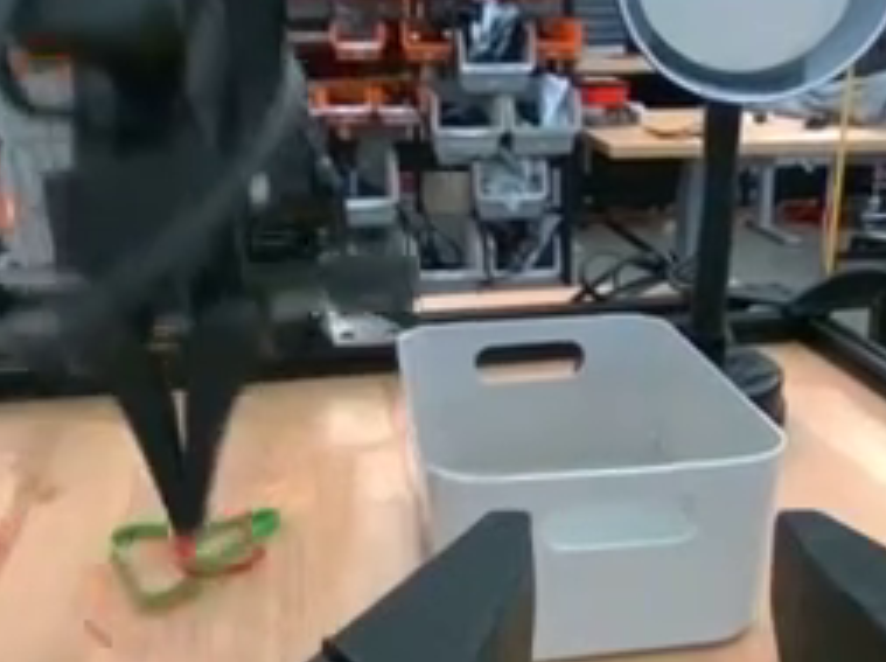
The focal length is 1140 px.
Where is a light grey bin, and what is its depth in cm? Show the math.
Position in the image: (677, 516)
Edge pixels: (425, 499), (780, 463)
Size in the image = √((780 − 425)² + (499 − 463)²) = 357 px
Real size ≈ 13.1 cm
Depth = focal length × real size ÷ size in the image = 1140 × 13.1 ÷ 357 = 41.8 cm
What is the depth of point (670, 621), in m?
0.435
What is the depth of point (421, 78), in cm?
230.0
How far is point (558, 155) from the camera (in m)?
2.351
